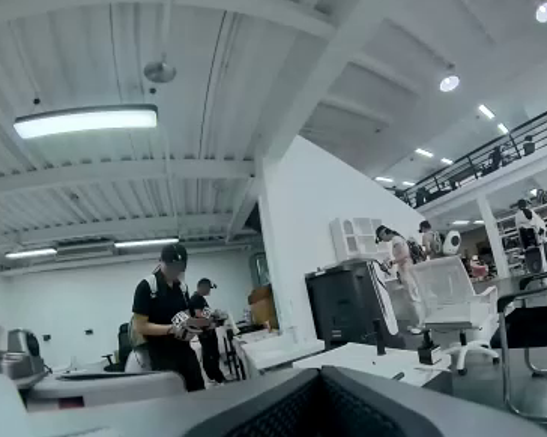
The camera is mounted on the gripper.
Operator: Using depth, how far is pixel (344, 238) from the table at (362, 361)?
Robot: 2.54 meters
Operator: From where this photo was taken, how far away is the table at (362, 361)?
Robot: 0.88 meters
Operator: Tell me how far into the scene pixel (137, 146) sits, measured from the camera.
Robot: 2.34 meters
Operator: What depth would a depth sensor at the camera report for pixel (262, 128)?
Robot: 2.34 meters
